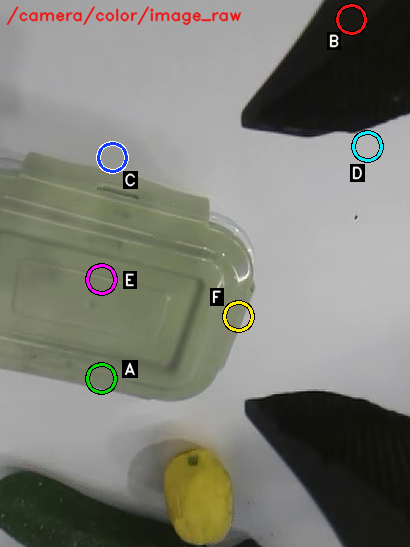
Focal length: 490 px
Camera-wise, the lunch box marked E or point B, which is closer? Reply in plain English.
point B
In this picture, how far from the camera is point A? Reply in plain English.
Point A sits about 0.244 m away.
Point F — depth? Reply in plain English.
Close to 0.237 m.
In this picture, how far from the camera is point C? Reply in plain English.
It's 0.253 m away.
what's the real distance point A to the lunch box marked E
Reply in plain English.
That's roughly 0.056 m.
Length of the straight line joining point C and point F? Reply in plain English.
Around 0.104 m, point to point.
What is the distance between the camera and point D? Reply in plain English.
Roughly 0.262 m from the viewpoint.
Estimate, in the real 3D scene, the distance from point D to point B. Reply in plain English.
My estimate is 0.200 m.
